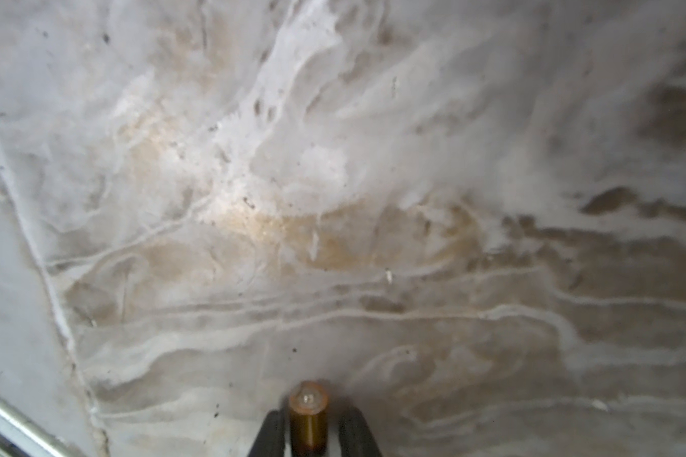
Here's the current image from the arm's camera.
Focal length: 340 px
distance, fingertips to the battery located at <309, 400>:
0.4 in.
